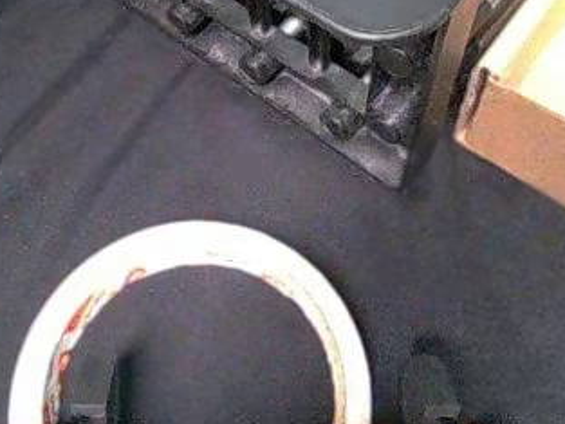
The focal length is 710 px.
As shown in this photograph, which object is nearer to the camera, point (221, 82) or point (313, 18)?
point (313, 18)

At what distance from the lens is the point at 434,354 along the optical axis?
0.633 ft

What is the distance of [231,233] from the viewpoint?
0.659ft

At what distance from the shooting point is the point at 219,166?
0.722ft

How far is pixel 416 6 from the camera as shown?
0.131m

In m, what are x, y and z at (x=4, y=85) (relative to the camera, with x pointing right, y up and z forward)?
(-0.096, 0.044, 0.239)

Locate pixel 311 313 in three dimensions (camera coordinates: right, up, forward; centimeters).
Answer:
(0.8, -2.7, 19.5)

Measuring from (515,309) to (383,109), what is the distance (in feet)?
0.216

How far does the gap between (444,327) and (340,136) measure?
6.1cm

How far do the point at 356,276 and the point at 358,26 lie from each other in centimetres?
9.0

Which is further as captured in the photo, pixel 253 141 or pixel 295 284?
pixel 253 141

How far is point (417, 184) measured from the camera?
0.213m

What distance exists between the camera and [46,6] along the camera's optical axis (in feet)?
0.828

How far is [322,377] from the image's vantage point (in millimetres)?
192

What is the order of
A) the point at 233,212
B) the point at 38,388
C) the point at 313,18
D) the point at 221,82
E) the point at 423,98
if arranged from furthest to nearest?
the point at 221,82 > the point at 233,212 > the point at 38,388 > the point at 423,98 > the point at 313,18

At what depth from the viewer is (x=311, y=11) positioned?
0.133 meters

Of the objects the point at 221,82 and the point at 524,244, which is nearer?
the point at 524,244

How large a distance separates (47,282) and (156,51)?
8.7 cm

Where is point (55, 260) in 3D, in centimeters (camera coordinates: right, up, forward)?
(-6.8, -1.5, 21.1)

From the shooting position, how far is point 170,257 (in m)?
0.205

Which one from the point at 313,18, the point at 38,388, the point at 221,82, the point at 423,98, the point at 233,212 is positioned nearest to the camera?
the point at 313,18

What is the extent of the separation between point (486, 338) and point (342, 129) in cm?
6.9

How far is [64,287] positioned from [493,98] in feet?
0.418
